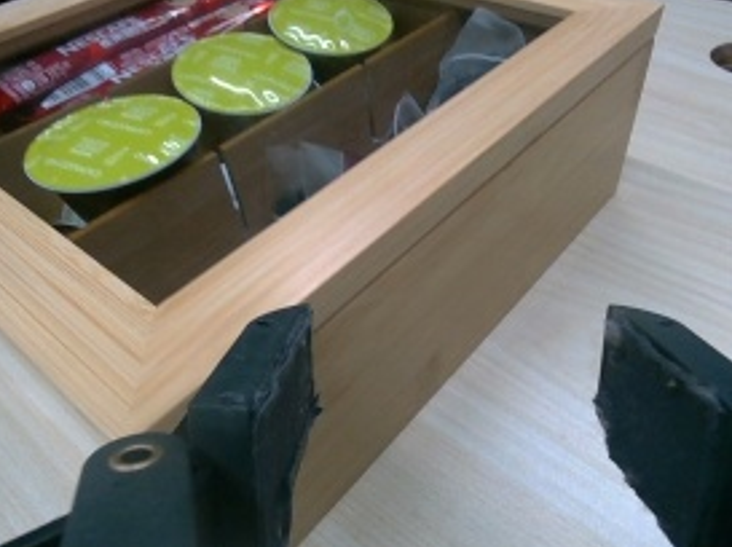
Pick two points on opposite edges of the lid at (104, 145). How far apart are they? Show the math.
True span ~ 5.3 cm
Edge pixels: (24, 166), (198, 122)
Apparent span = sqrt((198 - 24)**2 + (166 - 122)**2) = 179 px
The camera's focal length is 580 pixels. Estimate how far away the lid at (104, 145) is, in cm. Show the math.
Distance = focal length * true span / apparent span = 580 * 5.3 / 179 = 17.2 cm
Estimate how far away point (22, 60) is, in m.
0.247
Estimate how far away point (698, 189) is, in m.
0.277
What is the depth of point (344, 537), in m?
0.175
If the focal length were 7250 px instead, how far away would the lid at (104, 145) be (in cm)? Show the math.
Distance = focal length * true span / apparent span = 7250 * 5.3 / 179 = 214.7 cm
